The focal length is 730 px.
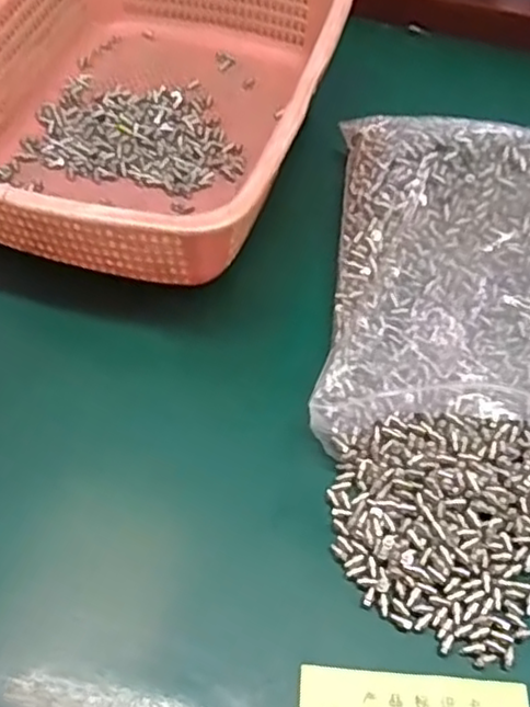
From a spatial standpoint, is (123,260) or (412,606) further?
(123,260)

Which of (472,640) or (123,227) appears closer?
(472,640)

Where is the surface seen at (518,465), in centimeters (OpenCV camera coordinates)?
(12.5, 5.6, 35.3)

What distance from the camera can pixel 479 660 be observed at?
300 mm

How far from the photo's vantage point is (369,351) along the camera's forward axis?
394 millimetres

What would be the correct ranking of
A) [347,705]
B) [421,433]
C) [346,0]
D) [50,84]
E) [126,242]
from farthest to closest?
[50,84]
[346,0]
[126,242]
[421,433]
[347,705]

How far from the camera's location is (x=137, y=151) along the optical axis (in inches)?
20.23

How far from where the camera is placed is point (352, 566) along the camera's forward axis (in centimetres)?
32.6

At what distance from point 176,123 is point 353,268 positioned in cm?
19.3

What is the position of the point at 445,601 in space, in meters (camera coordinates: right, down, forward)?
(0.082, 0.112, 0.316)

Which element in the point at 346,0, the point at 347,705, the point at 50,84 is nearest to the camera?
the point at 347,705

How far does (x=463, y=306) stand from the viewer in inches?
16.64

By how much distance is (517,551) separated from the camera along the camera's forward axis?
1.093ft

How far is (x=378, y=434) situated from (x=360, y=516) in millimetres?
45

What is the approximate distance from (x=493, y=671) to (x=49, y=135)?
436 mm

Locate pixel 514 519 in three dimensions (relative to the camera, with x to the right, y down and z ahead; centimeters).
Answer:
(12.0, 8.0, 34.1)

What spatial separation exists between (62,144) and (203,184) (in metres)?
0.103

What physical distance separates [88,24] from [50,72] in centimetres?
5.6

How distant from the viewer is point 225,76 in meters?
0.571

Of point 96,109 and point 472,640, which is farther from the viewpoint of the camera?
point 96,109

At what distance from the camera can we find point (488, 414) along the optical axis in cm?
36.8

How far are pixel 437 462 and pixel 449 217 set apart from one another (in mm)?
159

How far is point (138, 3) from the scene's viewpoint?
0.607 meters
